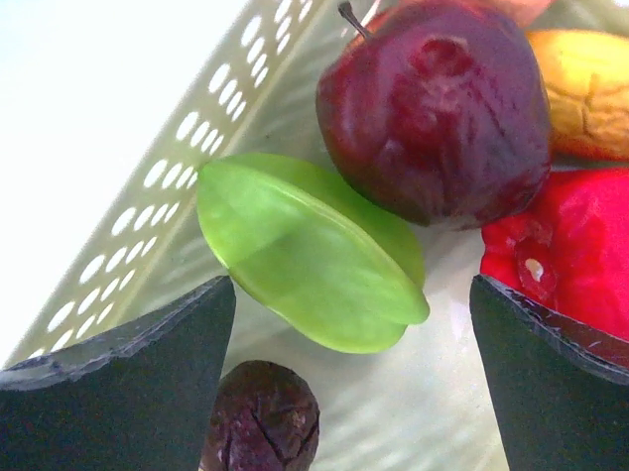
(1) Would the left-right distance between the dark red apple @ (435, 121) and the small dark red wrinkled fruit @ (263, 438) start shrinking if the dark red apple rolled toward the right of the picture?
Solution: no
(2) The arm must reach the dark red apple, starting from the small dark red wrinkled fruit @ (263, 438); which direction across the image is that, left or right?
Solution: right
